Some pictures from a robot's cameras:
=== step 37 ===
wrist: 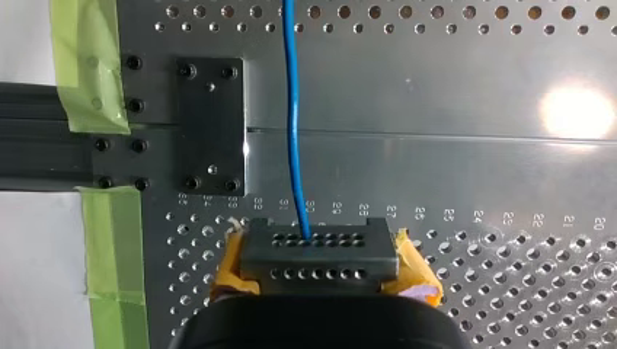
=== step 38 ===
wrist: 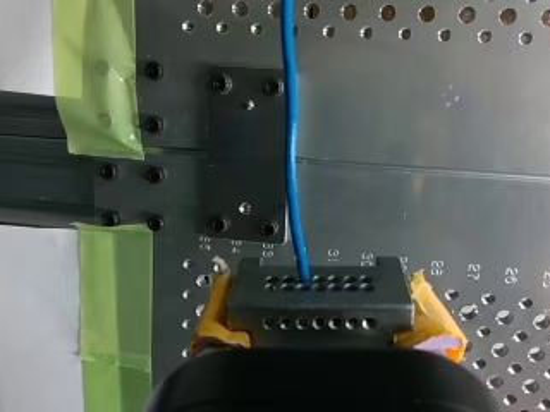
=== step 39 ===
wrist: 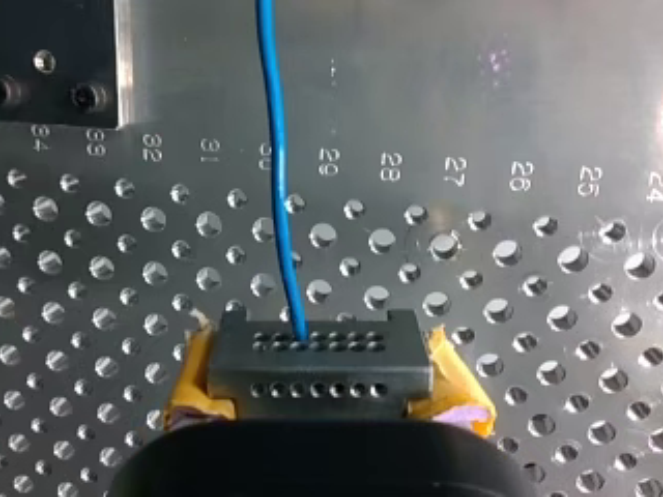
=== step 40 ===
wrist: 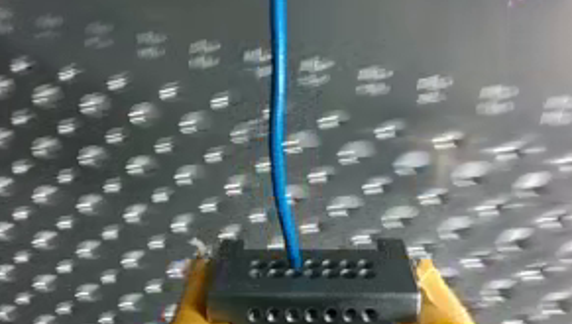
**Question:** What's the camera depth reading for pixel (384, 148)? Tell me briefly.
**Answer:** Looks like 203 mm.

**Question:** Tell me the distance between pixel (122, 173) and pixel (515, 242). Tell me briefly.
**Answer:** 147 mm

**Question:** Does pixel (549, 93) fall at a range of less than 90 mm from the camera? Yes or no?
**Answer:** no

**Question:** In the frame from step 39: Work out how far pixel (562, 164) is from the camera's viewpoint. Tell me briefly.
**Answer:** 194 mm, roughly.

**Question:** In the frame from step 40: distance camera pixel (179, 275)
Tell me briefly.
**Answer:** I'd say 237 mm.

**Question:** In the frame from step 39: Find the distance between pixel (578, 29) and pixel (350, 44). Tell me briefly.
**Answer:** Around 65 mm.

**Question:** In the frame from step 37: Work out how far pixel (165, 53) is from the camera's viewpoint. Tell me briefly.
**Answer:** The camera is 315 mm from pixel (165, 53).

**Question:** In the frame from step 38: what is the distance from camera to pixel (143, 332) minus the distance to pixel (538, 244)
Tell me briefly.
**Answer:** 70 mm farther.

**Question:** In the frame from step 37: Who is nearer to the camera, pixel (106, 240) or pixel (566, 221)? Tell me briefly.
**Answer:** Going with pixel (566, 221).

